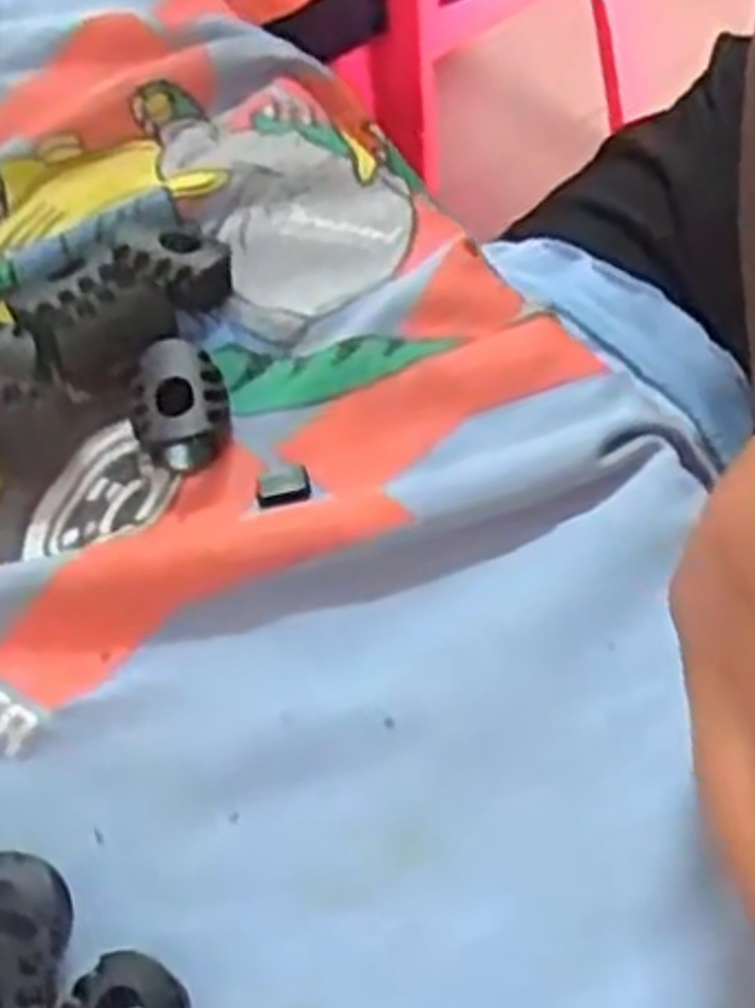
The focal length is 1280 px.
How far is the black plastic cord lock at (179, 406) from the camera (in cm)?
22.0
